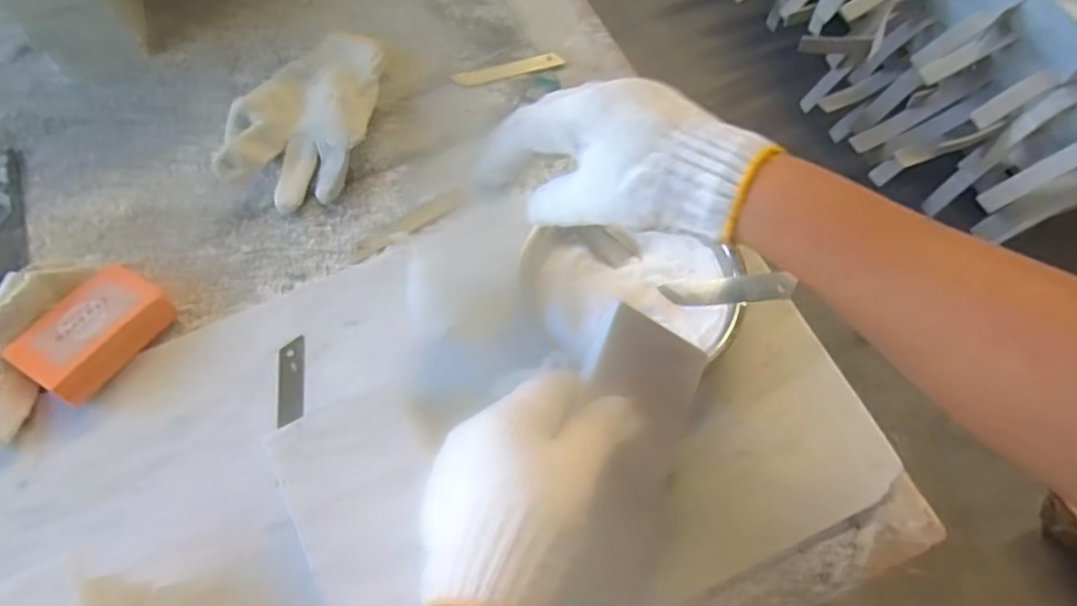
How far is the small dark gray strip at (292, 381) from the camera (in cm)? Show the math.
Opposite edges: (292, 340), (290, 423)
True span ≈ 5.9 cm
Span in pixels = √((292 − 290)² + (423 − 340)²) = 83 px
Focal length ≈ 650 px
Distance from the camera = focal length × true span / span in pixels = 650 × 5.9 / 83 = 46.2 cm
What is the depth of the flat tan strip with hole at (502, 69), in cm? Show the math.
Opposite edges: (454, 82), (562, 58)
True span ≈ 9.9 cm
Span in pixels = √((562 − 454)² + (82 − 58)²) = 111 px
Distance from the camera = focal length × true span / span in pixels = 650 × 9.9 / 111 = 58.0 cm
